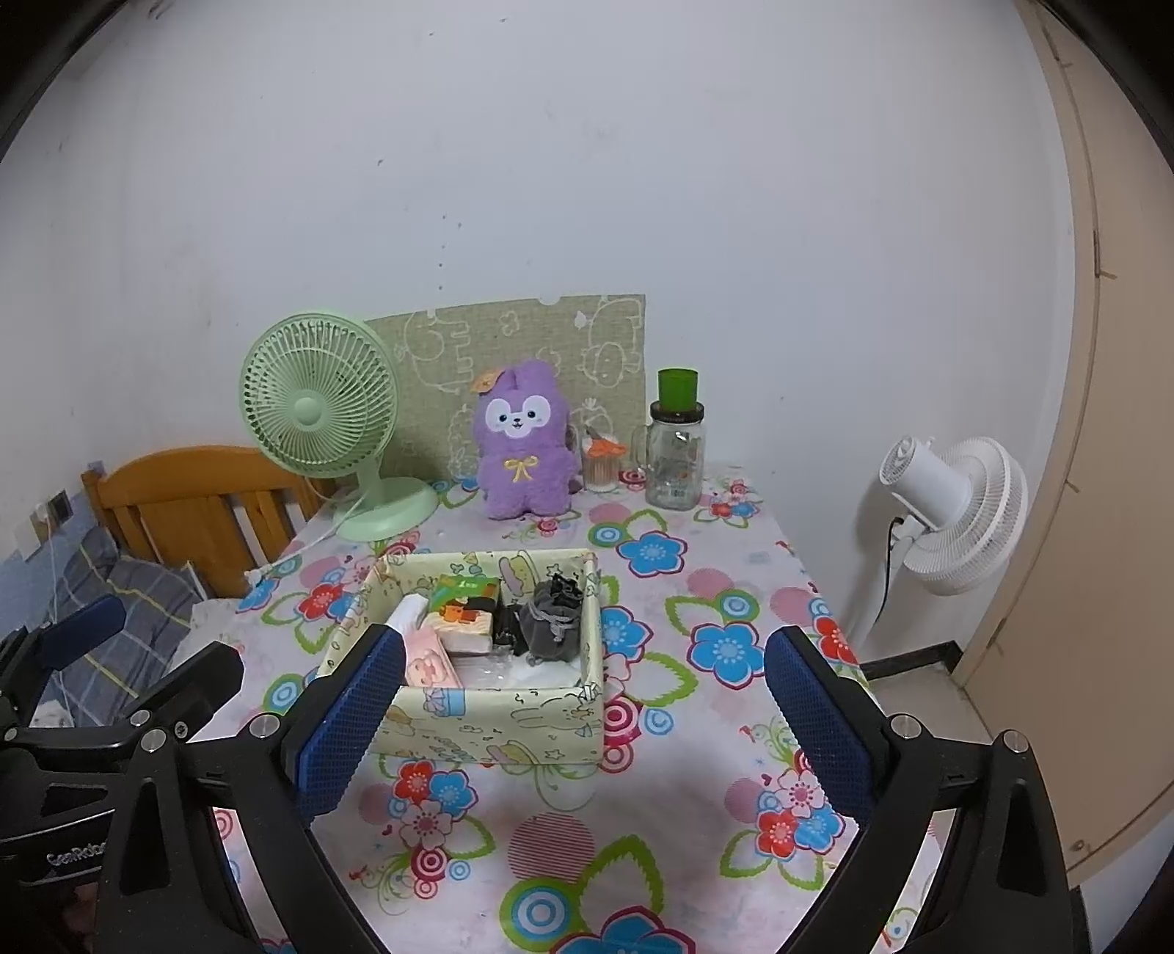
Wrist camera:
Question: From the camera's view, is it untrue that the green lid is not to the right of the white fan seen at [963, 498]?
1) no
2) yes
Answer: 1

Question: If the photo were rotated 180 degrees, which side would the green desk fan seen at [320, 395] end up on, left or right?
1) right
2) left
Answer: 1

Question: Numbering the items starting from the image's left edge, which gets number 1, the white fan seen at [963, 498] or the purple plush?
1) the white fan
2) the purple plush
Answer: 2

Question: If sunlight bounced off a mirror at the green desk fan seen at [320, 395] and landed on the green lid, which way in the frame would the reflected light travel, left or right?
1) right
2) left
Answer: 1

